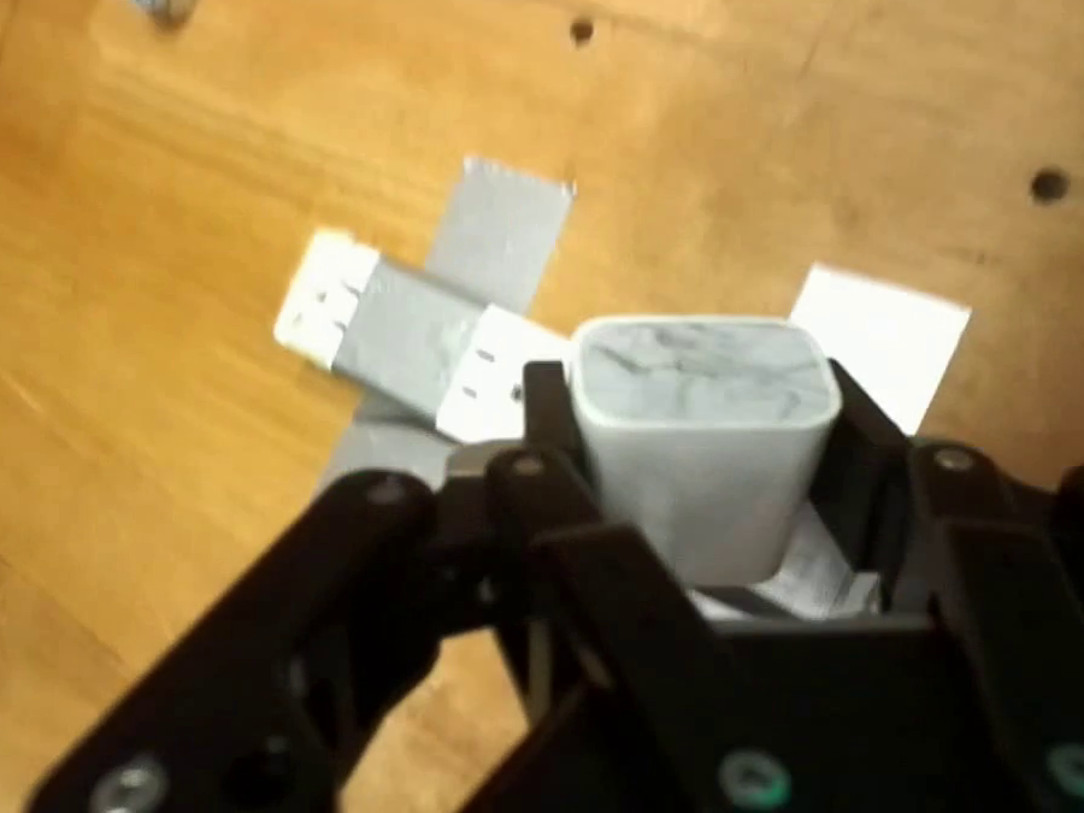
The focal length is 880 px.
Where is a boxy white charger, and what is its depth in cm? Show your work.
Position in the image: (705, 488)
Edges: (703, 316), (703, 589)
Size in the image = 589 − 316 = 273 px
Physical size ≈ 5.0 cm
Depth = focal length × physical size / size in the image = 880 × 5.0 / 273 = 16.1 cm
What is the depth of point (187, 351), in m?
0.379
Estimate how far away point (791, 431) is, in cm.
14.0
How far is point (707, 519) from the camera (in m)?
0.151
